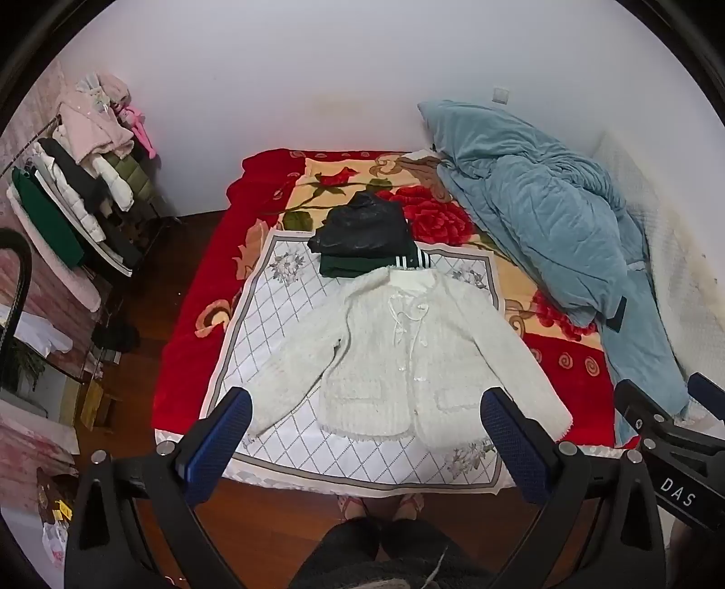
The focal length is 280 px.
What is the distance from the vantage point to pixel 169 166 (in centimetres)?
135.4

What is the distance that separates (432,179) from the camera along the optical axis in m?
1.268

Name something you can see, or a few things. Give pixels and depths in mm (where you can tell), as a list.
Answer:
- white diamond-pattern cloth (281, 313): 910 mm
- crumpled blue quilt (544, 218): 818 mm
- loaded clothes rack (91, 181)
- red rose blanket (224, 254): 1041 mm
- white fuzzy cardigan (399, 354): 822 mm

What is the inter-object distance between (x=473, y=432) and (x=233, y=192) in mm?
1488

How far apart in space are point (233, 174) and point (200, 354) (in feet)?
4.174

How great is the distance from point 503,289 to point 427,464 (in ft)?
2.196

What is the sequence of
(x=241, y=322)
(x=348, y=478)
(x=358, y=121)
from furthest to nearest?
(x=358, y=121) → (x=241, y=322) → (x=348, y=478)

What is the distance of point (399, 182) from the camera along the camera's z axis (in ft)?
4.255

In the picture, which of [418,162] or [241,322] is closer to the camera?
[241,322]

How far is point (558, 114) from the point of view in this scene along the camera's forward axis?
988 mm

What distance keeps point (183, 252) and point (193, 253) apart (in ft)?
0.343

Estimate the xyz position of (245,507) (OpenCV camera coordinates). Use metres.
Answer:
(-0.520, 0.908, 0.900)

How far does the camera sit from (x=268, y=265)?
1025 millimetres

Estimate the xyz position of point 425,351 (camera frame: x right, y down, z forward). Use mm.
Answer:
(192, 151, 825)

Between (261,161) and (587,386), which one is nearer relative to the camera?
(587,386)

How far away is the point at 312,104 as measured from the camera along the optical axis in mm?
1158

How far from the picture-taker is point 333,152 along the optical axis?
1.437 m

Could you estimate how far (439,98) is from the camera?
3.601 feet
